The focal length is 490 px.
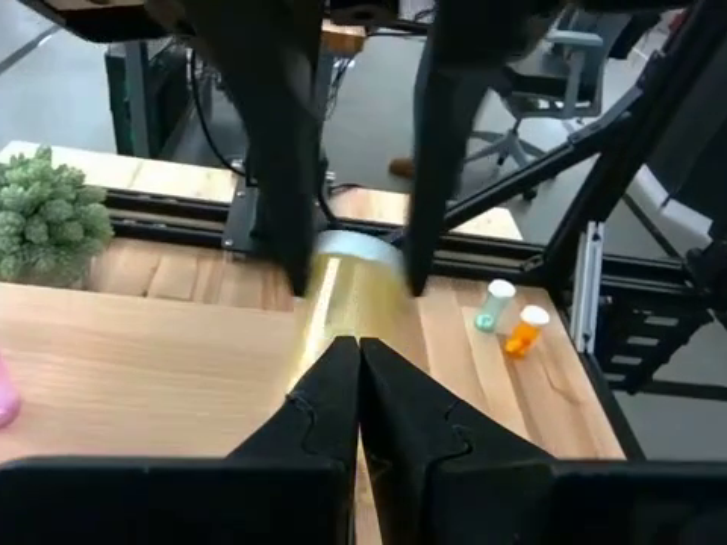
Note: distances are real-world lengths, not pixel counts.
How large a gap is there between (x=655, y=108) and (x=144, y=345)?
52.1 cm

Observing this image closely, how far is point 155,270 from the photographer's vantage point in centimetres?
53.9

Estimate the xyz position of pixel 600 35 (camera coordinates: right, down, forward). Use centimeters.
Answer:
(103.0, -103.6, 223.1)

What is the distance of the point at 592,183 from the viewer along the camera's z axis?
0.58 metres

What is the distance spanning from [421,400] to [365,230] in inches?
22.27

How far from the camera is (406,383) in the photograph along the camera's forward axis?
81 millimetres

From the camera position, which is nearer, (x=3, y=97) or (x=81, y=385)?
(x=81, y=385)

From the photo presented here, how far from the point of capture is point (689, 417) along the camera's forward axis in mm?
1673

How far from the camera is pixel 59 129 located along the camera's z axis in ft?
7.13

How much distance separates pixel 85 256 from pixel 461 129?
0.43 m

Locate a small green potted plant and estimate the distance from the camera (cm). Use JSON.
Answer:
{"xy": [24, 215], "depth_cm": 40.1}

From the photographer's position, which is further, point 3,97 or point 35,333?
point 3,97

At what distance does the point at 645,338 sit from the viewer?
73.0cm

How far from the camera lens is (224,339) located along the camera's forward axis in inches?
11.94

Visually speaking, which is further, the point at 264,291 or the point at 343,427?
the point at 264,291

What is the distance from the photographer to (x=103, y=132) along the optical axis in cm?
223.0

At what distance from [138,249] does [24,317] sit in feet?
0.93

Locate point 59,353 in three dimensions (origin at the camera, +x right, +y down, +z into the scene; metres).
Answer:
(-0.178, 0.048, 0.272)
